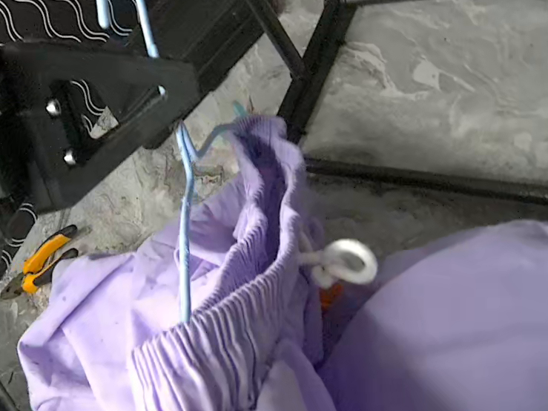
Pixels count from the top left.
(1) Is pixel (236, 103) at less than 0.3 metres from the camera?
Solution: no
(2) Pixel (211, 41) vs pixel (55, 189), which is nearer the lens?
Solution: pixel (55, 189)
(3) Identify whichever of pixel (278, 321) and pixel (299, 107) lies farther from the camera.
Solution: pixel (299, 107)
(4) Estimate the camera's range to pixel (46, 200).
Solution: roughly 0.21 metres
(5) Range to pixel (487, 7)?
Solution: roughly 0.51 metres
